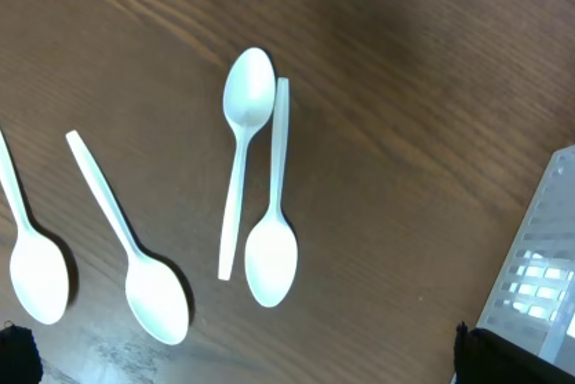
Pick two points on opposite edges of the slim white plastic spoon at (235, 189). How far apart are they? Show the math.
True span: about 16.9 cm
Edge pixels: (223, 279), (256, 48)
Apparent span = sqrt((256 - 223)^2 + (279 - 48)^2) = 233 px
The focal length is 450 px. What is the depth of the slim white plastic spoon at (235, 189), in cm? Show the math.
Depth = focal length * true span / apparent span = 450 * 16.9 / 233 = 32.6 cm
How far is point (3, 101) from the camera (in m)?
0.326
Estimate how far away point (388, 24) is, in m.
0.352
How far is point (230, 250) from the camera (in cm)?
32.7
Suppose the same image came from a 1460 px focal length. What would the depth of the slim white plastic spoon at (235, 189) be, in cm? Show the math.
Depth = focal length * true span / apparent span = 1460 * 16.9 / 233 = 105.9 cm
